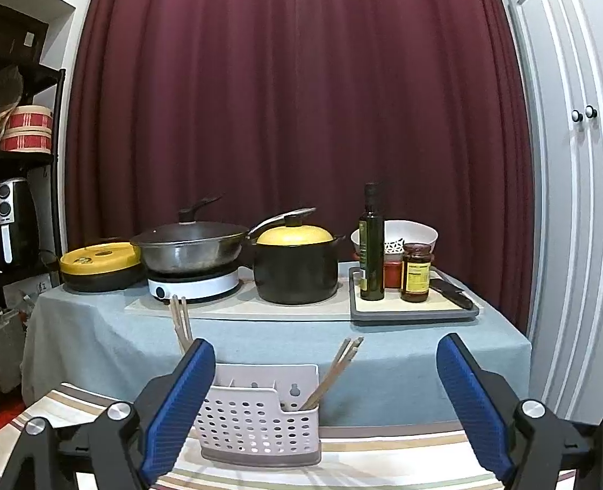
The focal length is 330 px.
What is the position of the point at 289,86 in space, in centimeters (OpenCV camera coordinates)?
(-4.8, -55.6, 106.2)

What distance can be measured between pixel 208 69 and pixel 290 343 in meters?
1.042

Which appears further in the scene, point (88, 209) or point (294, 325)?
point (88, 209)

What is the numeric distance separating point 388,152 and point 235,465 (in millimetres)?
1008

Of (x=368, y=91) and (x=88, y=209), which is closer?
(x=368, y=91)

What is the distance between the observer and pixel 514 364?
0.537 meters

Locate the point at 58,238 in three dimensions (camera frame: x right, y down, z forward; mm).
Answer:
(-940, -32, 1015)

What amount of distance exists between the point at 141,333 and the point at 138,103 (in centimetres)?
94.6

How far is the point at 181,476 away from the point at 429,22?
4.634 feet

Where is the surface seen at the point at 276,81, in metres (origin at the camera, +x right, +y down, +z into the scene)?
(-0.099, -0.596, 1.097)

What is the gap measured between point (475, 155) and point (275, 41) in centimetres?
82.3

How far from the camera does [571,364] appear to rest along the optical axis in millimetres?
681

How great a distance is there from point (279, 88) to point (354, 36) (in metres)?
0.331

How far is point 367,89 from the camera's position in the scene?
40.28 inches

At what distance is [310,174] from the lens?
1.092 m

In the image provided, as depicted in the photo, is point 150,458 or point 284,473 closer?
point 150,458

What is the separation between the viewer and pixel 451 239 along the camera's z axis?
104.8 cm

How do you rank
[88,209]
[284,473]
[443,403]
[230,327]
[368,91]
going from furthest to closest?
[88,209] → [368,91] → [230,327] → [443,403] → [284,473]

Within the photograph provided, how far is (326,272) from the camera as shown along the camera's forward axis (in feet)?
2.595

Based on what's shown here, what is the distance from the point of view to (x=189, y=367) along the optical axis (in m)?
0.103

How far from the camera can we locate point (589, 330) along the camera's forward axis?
62.2 cm

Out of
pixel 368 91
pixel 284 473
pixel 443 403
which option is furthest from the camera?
pixel 368 91

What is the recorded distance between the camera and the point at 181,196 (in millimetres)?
1195
